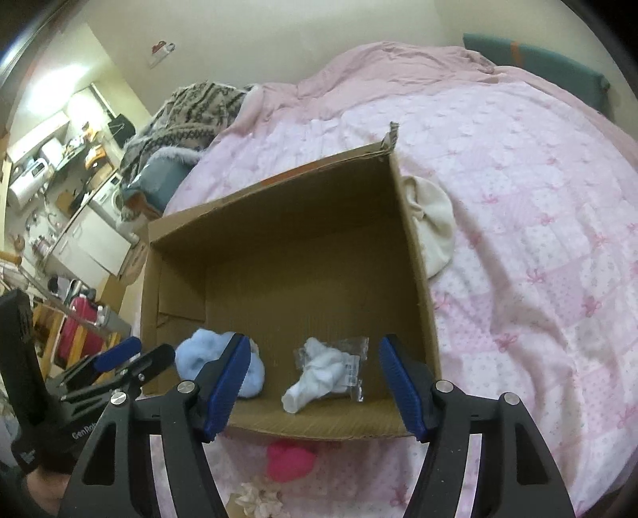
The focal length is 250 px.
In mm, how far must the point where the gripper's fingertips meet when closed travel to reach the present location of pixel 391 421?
75

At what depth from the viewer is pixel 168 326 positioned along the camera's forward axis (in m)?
0.257

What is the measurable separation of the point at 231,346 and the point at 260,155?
64.4cm

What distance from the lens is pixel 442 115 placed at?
1.462 feet

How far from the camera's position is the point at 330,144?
1.802 feet

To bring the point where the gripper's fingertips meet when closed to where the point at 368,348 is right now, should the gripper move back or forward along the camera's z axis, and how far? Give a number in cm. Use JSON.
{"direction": "forward", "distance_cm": 9.2}

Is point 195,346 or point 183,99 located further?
point 183,99

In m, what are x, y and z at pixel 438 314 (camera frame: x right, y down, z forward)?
(0.125, 0.039, 0.228)

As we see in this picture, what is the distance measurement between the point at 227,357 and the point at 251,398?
7.11 inches

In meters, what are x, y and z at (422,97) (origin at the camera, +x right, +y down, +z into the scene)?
(0.349, -0.592, 0.593)

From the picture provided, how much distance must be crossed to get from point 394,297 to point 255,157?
1.876ft

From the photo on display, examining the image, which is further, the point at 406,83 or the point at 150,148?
the point at 406,83

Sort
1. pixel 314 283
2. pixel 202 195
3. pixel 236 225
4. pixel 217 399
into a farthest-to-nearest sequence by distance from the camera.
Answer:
pixel 202 195 > pixel 314 283 > pixel 236 225 > pixel 217 399

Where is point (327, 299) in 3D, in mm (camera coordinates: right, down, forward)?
(11, 23, 254)

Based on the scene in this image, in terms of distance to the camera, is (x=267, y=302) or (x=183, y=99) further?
(x=183, y=99)

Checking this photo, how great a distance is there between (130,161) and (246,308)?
945 mm

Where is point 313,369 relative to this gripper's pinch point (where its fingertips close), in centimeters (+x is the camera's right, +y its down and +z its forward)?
(-0.4, 4.1, 6.7)

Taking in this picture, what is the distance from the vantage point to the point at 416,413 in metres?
0.068

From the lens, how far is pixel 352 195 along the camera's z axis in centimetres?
20.1

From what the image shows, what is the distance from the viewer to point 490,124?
364 mm

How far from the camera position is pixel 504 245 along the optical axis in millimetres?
222

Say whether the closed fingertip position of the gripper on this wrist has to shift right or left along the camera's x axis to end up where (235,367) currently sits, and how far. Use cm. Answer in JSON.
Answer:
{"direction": "left", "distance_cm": 3.5}

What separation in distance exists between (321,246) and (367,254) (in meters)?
0.054

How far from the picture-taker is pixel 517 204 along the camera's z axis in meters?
0.239

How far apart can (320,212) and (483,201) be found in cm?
22.9

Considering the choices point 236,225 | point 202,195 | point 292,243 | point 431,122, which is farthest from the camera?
point 202,195

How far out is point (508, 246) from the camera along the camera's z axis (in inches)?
8.65
